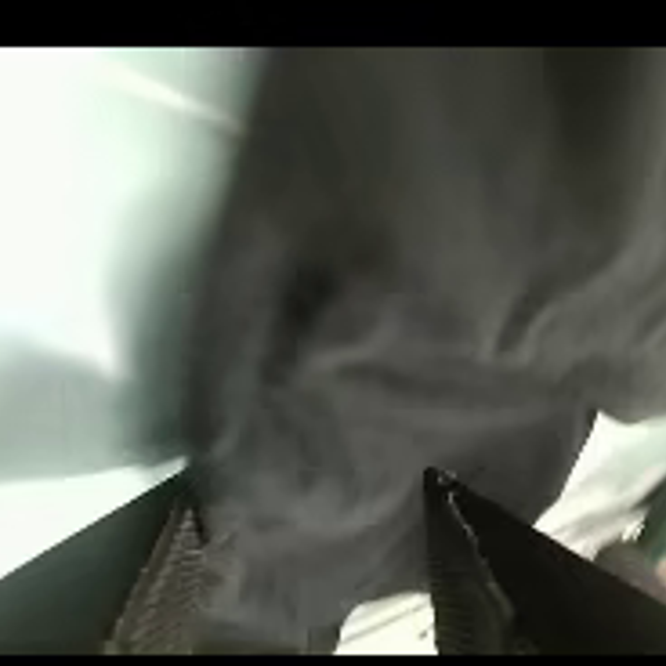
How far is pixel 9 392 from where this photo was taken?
12.5 cm

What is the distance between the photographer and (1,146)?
0.100 metres

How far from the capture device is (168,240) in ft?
0.408

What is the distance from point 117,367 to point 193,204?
3.0 cm

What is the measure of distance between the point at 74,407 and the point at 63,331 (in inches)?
0.66

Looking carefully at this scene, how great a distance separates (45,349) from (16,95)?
0.040 meters

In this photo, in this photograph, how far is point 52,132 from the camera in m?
0.103

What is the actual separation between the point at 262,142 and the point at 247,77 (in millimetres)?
11

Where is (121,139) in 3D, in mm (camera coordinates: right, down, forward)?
(-27, -24, 110)

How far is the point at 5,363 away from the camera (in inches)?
4.77

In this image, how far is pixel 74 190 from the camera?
0.111 m

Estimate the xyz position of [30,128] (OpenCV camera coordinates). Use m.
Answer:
(-0.035, -0.024, 0.101)

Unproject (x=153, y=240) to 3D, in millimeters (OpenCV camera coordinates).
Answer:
(-25, -13, 123)

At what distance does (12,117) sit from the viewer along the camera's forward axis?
99 mm

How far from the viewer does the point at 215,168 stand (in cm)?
12.1

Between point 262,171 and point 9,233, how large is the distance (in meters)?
0.036

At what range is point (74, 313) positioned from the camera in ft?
0.403
